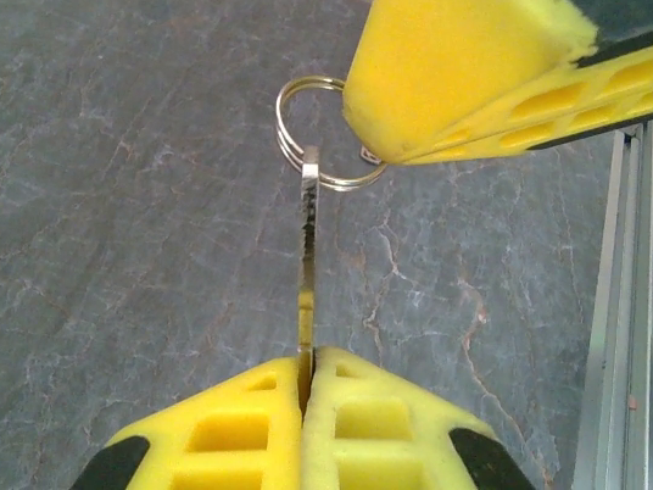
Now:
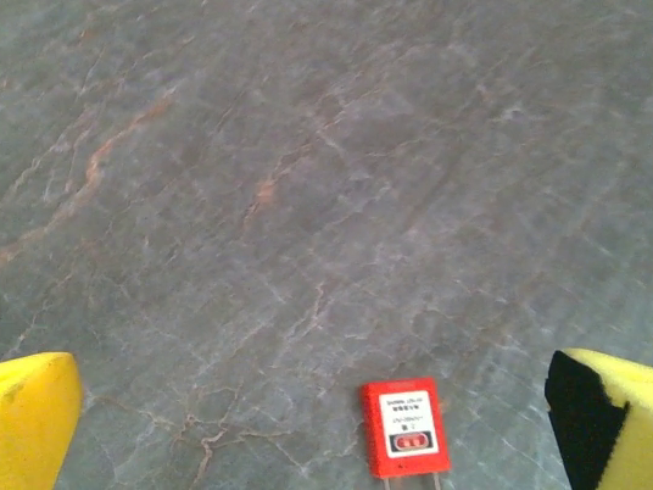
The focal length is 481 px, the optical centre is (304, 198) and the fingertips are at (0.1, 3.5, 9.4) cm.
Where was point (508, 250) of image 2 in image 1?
[187, 296]
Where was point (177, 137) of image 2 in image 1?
out of view
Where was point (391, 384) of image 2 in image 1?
out of view
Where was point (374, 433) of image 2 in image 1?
out of view
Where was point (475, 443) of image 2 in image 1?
out of view
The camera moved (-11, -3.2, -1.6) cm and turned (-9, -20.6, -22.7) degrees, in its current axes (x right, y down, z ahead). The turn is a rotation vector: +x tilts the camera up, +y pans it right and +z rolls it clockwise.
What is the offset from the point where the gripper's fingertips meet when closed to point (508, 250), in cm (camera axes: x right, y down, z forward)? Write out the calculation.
Same point in image 1: (187, 296)
Lens distortion: small
With the camera's turn undone = (187, 296) rotated by (9, 20.6, 22.7) degrees = (346, 202)
Shift in x = 346 - 508 = -162 px
Pixels from centre = 346 - 304 = 42 px
Depth = (focal length * move right - pixels from centre * move ahead) / shift = (481 * (-11) - 42 * (-1.6)) / (-162) = (-5291 - (-67.2)) / (-162) = -5223.8 / (-162) = 32.2 cm
Right of the camera = (x - centre x) * depth / focal length = (508 - 304) * 32.2 / 481 = 13.7 cm
Down from the camera = (y - centre y) * depth / focal length = (250 - 198) * 32.2 / 481 = 3.5 cm
From the fingertips = (right, down, depth) - fingertips = (13.7, 3.5, 32.2) - (0.1, 3.5, 9.4) = (13.6, 0.0, 22.8) cm
Would the fingertips close on that exact spot? no
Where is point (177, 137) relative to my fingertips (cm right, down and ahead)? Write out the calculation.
Same point in image 1: out of view, so can't triangulate
Estimated depth ≈ 32.9 cm
Right of the camera = (x - centre x) * depth / focal length = (177 - 304) * 32.9 / 481 = -8.7 cm
Down from the camera = (y - centre y) * depth / focal length = (137 - 198) * 32.9 / 481 = -4.2 cm
From the fingertips = (right, down, depth) - fingertips = (-8.7, -4.2, 32.9) - (0.1, 3.5, 9.4) = (-8.8, -7.7, 23.5) cm
Would the fingertips close on that exact spot? no
